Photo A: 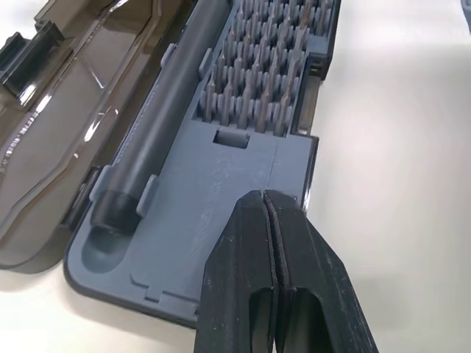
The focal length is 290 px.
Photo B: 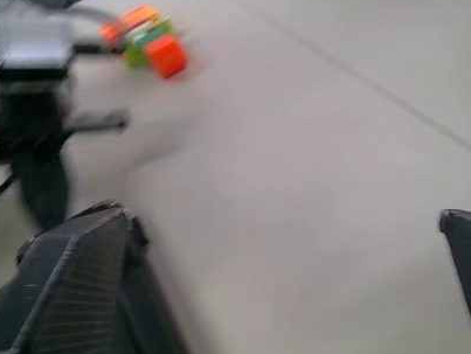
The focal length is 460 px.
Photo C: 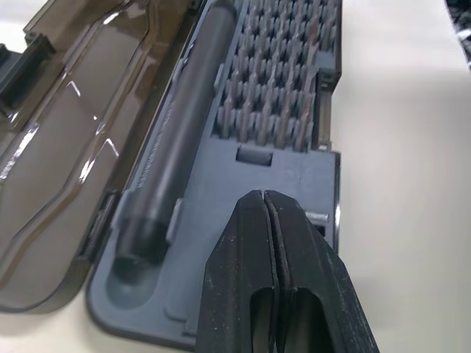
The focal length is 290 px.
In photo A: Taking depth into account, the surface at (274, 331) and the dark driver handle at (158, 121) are 90 millimetres apart.
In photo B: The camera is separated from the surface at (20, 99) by 311 millimetres.
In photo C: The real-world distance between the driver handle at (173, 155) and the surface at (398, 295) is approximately 100 millimetres.
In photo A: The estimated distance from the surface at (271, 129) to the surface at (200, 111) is 34 millimetres.
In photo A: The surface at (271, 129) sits 128 millimetres from the camera.
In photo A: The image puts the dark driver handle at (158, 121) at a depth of 119 millimetres.
